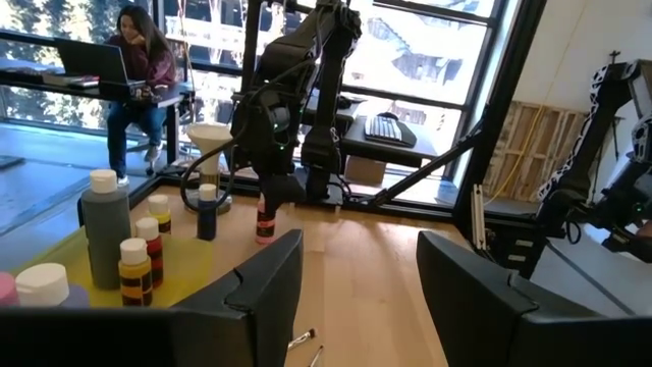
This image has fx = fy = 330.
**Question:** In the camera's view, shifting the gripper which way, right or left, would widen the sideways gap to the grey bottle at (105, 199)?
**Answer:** right

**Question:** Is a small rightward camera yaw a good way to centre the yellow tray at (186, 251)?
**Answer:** no

